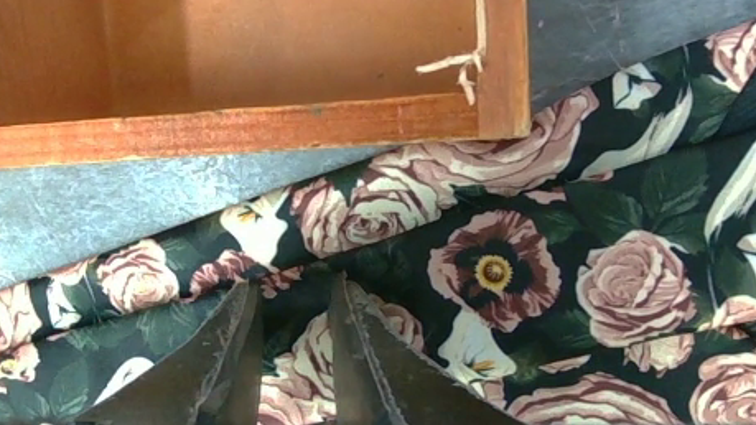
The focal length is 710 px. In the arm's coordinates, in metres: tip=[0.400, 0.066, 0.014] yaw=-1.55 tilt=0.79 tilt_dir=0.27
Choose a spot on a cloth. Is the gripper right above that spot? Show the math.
Cloth: pixel (746, 196)
Spot straight below the gripper: (300, 292)
Gap right in the picture ≈ 0.083 m
Gap up in the picture ≈ 0.022 m
Picture right, in the arm's axes = (cos(yaw), sin(yaw)) = (cos(-1.55), sin(-1.55)) = (0.021, -1.000)
Picture up, in the arm's axes = (-sin(yaw), cos(yaw)) = (1.000, 0.021)
Move = gap right × picture right + gap up × picture up = 0.083 × (0.021, -1.000) + 0.022 × (1.000, 0.021) = (0.024, -0.083) m
New position = tip + move = (0.400, 0.066) + (0.024, -0.083) = (0.424, -0.017) m
Distance to move = √(0.024² + (-0.083)²) = 0.086 m
Lined up (within 0.02 m)? 0.086 ≥ 0.02, so no
